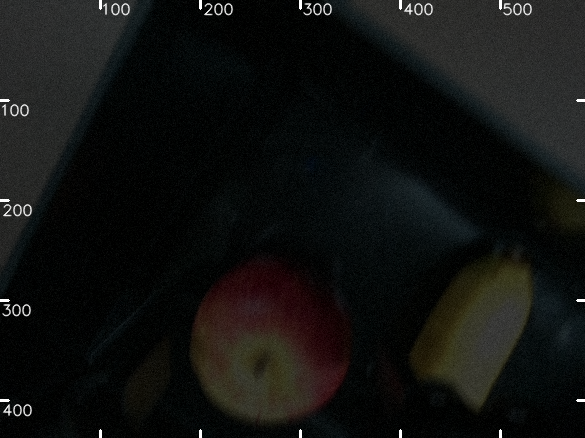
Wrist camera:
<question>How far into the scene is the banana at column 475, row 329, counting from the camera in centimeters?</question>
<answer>It's 16.8 cm away.</answer>
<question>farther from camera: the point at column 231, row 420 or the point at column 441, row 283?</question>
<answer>The point at column 231, row 420 is deeper.</answer>
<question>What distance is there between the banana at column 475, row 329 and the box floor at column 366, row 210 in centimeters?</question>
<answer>Around 8.0 cm.</answer>
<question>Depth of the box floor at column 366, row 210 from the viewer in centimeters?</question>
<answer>19.6 cm from the camera.</answer>
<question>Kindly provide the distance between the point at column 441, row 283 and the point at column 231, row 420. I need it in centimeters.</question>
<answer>Roughly 16.1 cm.</answer>
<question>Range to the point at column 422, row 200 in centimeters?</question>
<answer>Depth: 19.3 cm.</answer>
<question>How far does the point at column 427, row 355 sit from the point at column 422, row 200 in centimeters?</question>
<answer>Straight line: 8.2 cm.</answer>
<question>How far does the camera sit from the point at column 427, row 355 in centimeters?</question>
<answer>Estimated at 18.2 cm.</answer>
